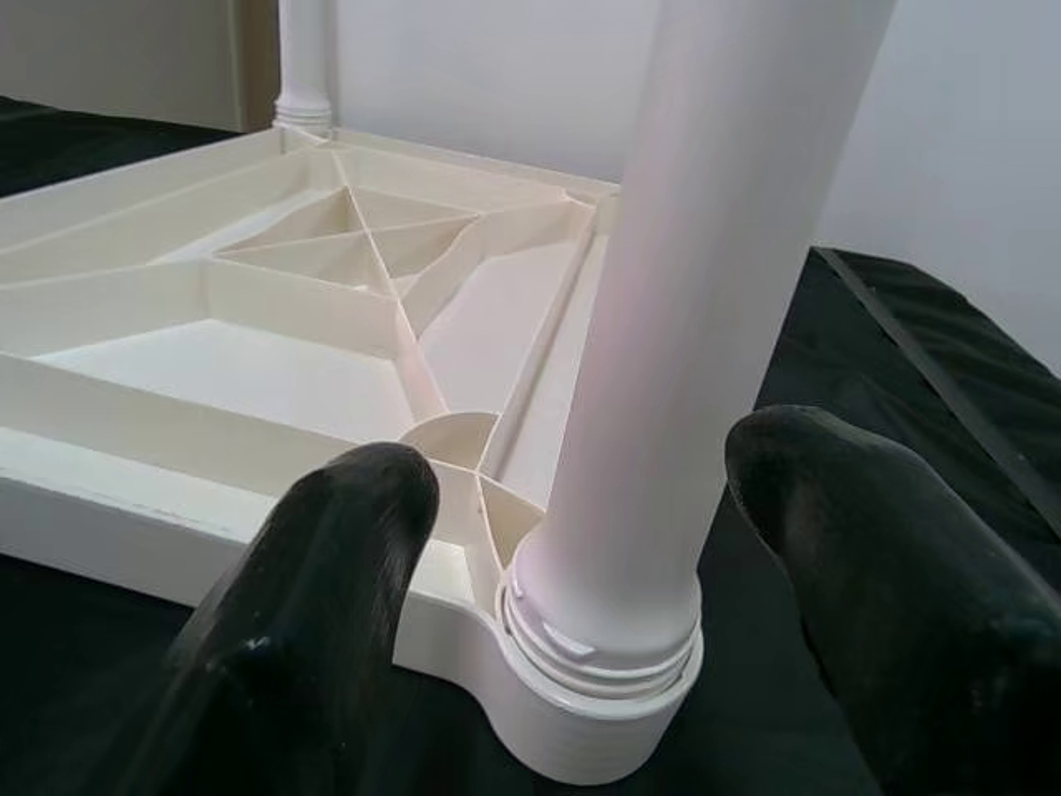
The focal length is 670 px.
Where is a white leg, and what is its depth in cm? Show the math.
Pixel: (304, 106)
Opposite edges: (282, 67), (325, 67)
Apparent span = 325 - 282 = 43 px
Physical span ≈ 3.7 cm
Distance from the camera = focal length · physical span / apparent span = 670 · 3.7 / 43 = 57.7 cm
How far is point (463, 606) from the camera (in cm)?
16.3
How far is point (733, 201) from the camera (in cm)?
10.6
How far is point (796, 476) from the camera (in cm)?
8.2
